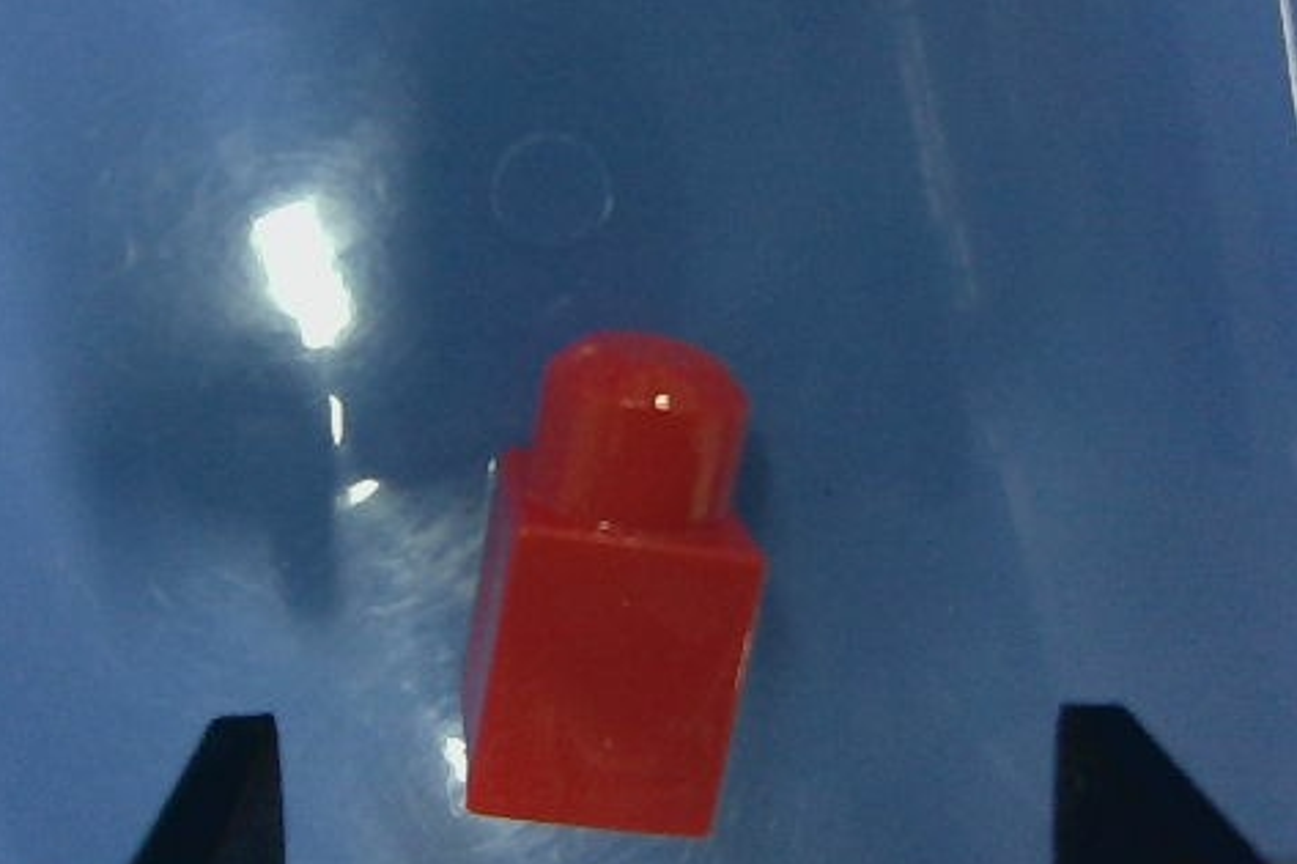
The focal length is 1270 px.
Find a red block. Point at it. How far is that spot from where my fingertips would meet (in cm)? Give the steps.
Where the fingertips would meet: pixel (659, 738), depth ≈ 16.0 cm
Red block: pixel (623, 577), depth ≈ 14.9 cm
Forward = object depth - fingertip depth = 14.9 - 16.0 = -1.1 cm
Right of the fingertips ≈ -0.5 cm
Down from the fingertips ≈ -2.3 cm
Straight-line distance = √(forward² + right² + down²) = √((-1.1)² + (-0.5)² + (-2.3)²) = 2.6 cm
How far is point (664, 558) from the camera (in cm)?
14.9
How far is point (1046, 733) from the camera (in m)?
0.196
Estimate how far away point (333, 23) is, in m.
0.168
